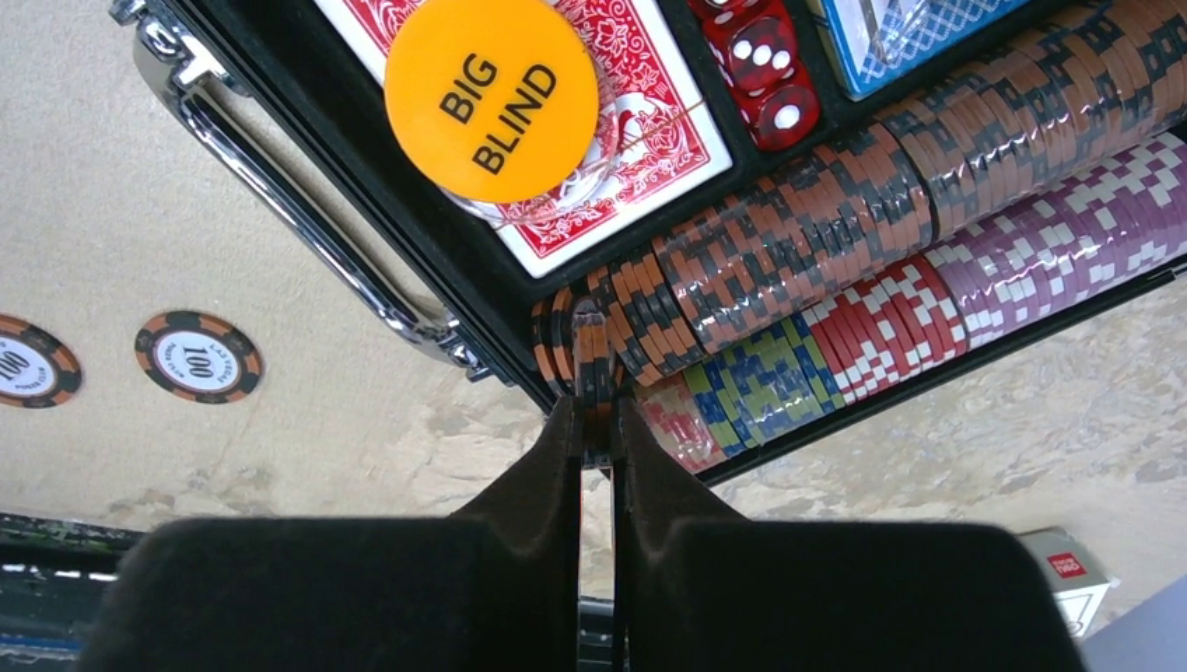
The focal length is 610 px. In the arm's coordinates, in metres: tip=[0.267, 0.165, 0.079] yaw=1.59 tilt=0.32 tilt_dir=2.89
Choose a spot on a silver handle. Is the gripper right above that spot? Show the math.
Silver handle: at (179, 62)
Spot straight below the gripper: (581, 276)
Gap right in the picture: about -0.091 m
Gap up in the picture: about 0.074 m
Picture right, in the arm's axes = (cos(yaw), sin(yaw)) = (cos(1.59), sin(1.59)) = (-0.019, 1.000)
Picture up, in the arm's axes = (-sin(yaw), cos(yaw)) = (-1.000, -0.019)
Move = gap right * picture right + gap up * picture up = -0.091 * (-0.019, 1.000) + 0.074 * (-1.000, -0.019) = (-0.072, -0.092) m
New position = tip + move = (0.267, 0.165) + (-0.072, -0.092) = (0.195, 0.073) m
Length of the move = sqrt((-0.072)^2 + (-0.092)^2) = 0.117 m
Lined up (within 0.02 m)? 0.117 >= 0.02, so no
